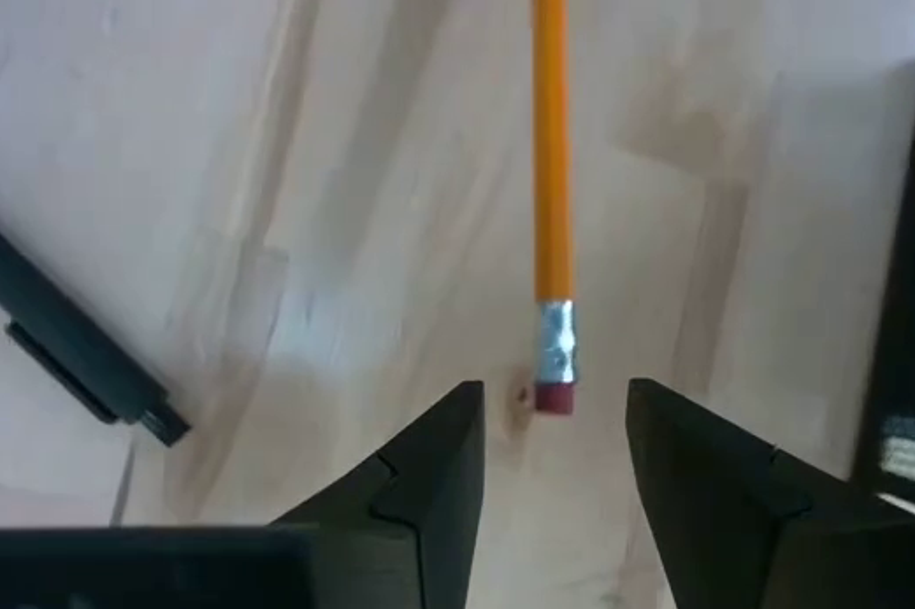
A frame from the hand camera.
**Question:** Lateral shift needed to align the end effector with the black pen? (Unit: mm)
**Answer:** left: 108 mm

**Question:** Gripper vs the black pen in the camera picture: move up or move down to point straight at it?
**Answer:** up

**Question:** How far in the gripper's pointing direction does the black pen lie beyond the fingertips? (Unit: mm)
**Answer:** about 13 mm

